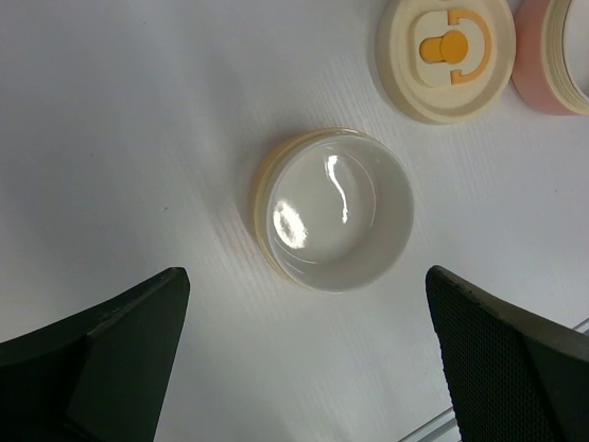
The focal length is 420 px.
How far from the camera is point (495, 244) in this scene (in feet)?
1.265

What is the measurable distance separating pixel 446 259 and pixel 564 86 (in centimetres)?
16.6

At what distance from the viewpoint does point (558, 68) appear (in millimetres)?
311

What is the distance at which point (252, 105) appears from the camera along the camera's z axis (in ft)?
0.988

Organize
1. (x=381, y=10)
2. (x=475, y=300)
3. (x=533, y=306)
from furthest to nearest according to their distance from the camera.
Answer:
1. (x=533, y=306)
2. (x=381, y=10)
3. (x=475, y=300)

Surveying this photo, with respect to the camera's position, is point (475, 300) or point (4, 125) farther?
point (4, 125)

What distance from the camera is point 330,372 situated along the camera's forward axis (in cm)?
36.1

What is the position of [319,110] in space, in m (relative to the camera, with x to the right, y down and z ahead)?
(0.019, -0.084, 0.316)

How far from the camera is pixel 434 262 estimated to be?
37.0cm

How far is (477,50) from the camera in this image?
0.324m

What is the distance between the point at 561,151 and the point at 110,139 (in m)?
0.393

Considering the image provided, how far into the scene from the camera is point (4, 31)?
25.3cm

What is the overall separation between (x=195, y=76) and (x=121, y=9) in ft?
0.199

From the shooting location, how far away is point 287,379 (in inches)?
13.79

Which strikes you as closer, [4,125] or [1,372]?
[1,372]

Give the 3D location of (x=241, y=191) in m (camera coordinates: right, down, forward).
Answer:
(-0.039, -0.022, 0.310)

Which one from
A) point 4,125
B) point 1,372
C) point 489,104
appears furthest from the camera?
point 489,104

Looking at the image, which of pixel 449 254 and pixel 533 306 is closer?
pixel 449 254

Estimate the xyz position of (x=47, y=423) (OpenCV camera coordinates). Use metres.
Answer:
(-0.043, 0.035, 0.072)

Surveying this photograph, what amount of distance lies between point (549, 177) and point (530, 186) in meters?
0.024

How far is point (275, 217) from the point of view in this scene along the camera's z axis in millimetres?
309

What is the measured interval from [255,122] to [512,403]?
0.839ft

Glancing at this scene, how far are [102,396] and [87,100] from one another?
0.235 m
